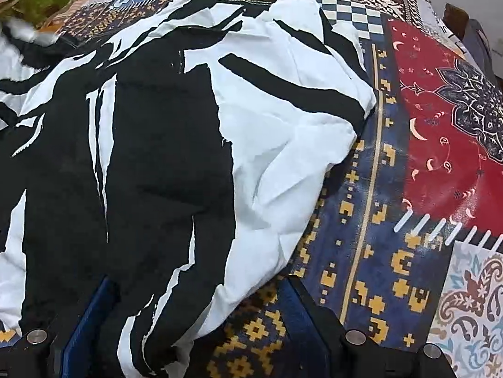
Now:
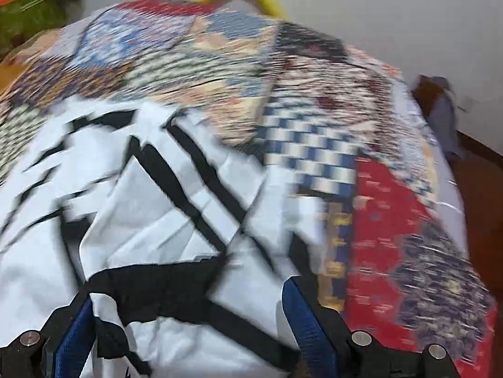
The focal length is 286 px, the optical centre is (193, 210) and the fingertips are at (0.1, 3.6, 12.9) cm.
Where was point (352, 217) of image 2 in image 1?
[389, 54]
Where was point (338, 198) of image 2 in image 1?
[374, 42]
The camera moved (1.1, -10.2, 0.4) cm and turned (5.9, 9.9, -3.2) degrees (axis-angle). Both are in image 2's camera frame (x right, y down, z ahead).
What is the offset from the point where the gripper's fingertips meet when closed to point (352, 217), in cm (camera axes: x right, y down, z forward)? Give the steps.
Same point in image 1: (389, 54)
Lens distortion: too large to triangulate
Depth by eye ≈ 19.1 cm
Right of the camera ≈ 11.9 cm
Down from the camera ≈ 0.6 cm
Offset = (right, down, depth) - fingertips = (11.9, 0.6, 19.1) - (0.1, 3.6, 12.9) = (11.8, -3.0, 6.2) cm
Between the fingers? no
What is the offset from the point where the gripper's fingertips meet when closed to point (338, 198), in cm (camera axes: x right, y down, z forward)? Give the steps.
Same point in image 1: (374, 42)
Lens distortion: too large to triangulate
Depth by eye ≈ 20.1 cm
Right of the camera ≈ 11.2 cm
Down from the camera ≈ -0.9 cm
Offset = (right, down, depth) - fingertips = (11.2, -0.9, 20.1) - (0.1, 3.6, 12.9) = (11.1, -4.5, 7.2) cm
Between the fingers? no
